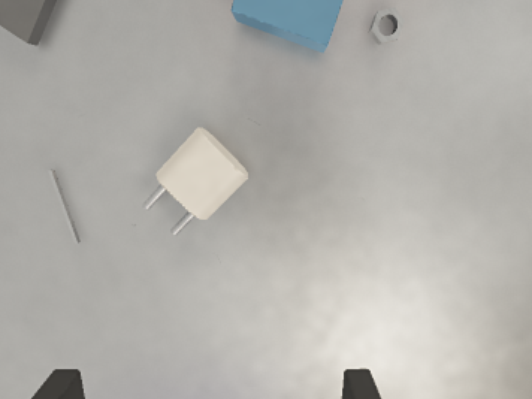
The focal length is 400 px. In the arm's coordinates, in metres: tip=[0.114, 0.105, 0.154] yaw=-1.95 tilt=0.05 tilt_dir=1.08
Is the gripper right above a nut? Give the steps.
Nut: at (396, 26)
Going straight down, the gripper lands at: (252, 235)
Gap right in the picture ~ 0.065 m
Gap up in the picture ~ 0.101 m
Picture right, in the arm's axes = (cos(yaw), sin(yaw)) = (cos(-1.95), sin(-1.95)) = (-0.370, -0.929)
Picture up, in the arm's axes = (-sin(yaw), cos(yaw)) = (0.929, -0.370)
Move = gap right * picture right + gap up * picture up = 0.065 * (-0.370, -0.929) + 0.101 * (0.929, -0.370) = (0.070, -0.098) m
Target = tip + move = (0.114, 0.105) + (0.070, -0.098) = (0.184, 0.007) m
Distance to move = sqrt(0.070**2 + (-0.098)**2) = 0.120 m
Lined up (within 0.02 m)? 0.120 >= 0.02, so no
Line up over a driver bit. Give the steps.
Driver bit: at (65, 205)
Going straight down, the gripper lands at: (252, 235)
Gap right in the picture ~ -0.100 m
Gap up in the picture ~ 0.015 m
Picture right, in the arm's axes = (cos(yaw), sin(yaw)) = (cos(-1.95), sin(-1.95)) = (-0.370, -0.929)
Picture up, in the arm's axes = (-sin(yaw), cos(yaw)) = (0.929, -0.370)
Move = gap right * picture right + gap up * picture up = -0.100 * (-0.370, -0.929) + 0.015 * (0.929, -0.370) = (0.051, 0.087) m
Target = tip + move = (0.114, 0.105) + (0.051, 0.087) = (0.165, 0.192) m
Distance to move = sqrt(0.051**2 + 0.087**2) = 0.101 m
Lined up before moving (within 0.02 m)? 0.101 >= 0.02, so no
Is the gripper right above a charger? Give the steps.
Charger: at (199, 177)
Going straight down, the gripper lands at: (252, 235)
Gap right in the picture ~ -0.024 m
Gap up in the picture ~ 0.035 m
Picture right, in the arm's axes = (cos(yaw), sin(yaw)) = (cos(-1.95), sin(-1.95)) = (-0.370, -0.929)
Picture up, in the arm's axes = (-sin(yaw), cos(yaw)) = (0.929, -0.370)
Move = gap right * picture right + gap up * picture up = -0.024 * (-0.370, -0.929) + 0.035 * (0.929, -0.370) = (0.041, 0.009) m
Target = tip + move = (0.114, 0.105) + (0.041, 0.009) = (0.155, 0.114) m
Distance to move = sqrt(0.041**2 + 0.009**2) = 0.042 m
Lined up (within 0.02 m)? 0.042 >= 0.02, so no
